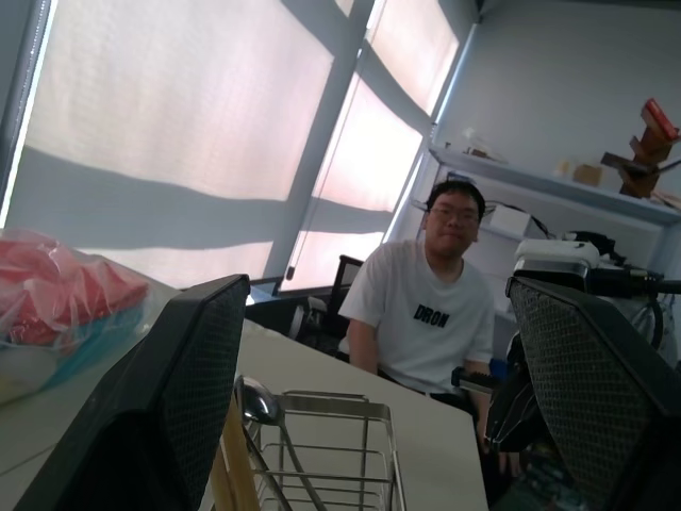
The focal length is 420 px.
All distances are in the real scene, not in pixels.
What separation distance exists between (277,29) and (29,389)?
50.74 inches

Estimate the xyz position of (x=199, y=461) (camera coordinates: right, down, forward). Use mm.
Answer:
(-24, 35, 72)

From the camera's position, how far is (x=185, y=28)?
1038 millimetres

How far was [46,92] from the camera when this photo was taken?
2.709 ft

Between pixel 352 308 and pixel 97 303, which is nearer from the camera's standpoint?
pixel 97 303

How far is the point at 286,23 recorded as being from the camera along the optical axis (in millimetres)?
1364

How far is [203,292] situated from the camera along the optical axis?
0.085m

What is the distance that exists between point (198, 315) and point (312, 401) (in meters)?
0.214

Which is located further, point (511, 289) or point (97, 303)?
point (97, 303)

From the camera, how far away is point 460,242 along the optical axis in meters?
1.188

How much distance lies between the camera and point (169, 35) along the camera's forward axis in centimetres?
100.8

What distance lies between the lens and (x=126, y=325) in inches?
19.66

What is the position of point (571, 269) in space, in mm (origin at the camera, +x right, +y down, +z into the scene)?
(135, 6, 240)

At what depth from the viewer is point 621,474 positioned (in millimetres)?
63

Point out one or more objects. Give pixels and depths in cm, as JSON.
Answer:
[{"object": "white T-shirt", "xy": [426, 319], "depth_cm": 125.0}]

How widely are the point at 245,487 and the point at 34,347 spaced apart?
30.5 centimetres

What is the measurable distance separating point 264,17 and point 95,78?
1.924ft

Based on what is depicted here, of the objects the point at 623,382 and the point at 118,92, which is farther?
the point at 118,92
